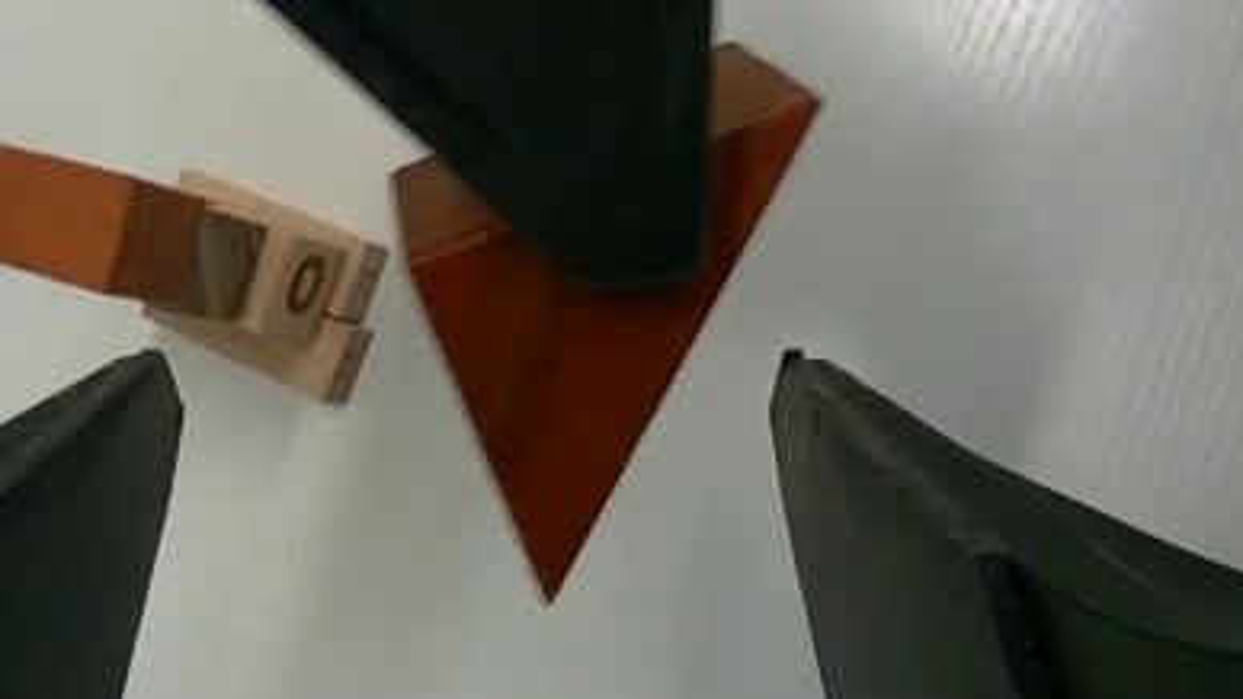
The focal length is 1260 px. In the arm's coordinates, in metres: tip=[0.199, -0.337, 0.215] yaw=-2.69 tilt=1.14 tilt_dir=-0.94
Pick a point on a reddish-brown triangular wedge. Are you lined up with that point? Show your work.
Reddish-brown triangular wedge: at (559, 367)
Where the gripper would land, going straight down: (790, 468)
Error right in the picture ≈ 0.020 m (measured in the arm's xy plane; from this camera angle, the point appears left of the landing spot)
Error up in the picture ≈ -0.002 m
Picture right, in the arm's axes = (cos(yaw), sin(yaw)) = (cos(-2.69), sin(-2.69)) = (-0.900, -0.436)
Picture up, in the arm's axes = (-sin(yaw), cos(yaw)) = (0.436, -0.900)
Move = error right × picture right + error up × picture up = 0.020 × (-0.900, -0.436) + (-0.002) × (0.436, -0.900) = (-0.019, -0.007) m
Target = tip + move = (0.199, -0.337) + (-0.019, -0.007) = (0.180, -0.344) m
Distance to move = √((-0.019)² + (-0.007)²) = 0.02025 m
Lined up (within 0.02 m)? 0.02025 ≥ 0.02, so no
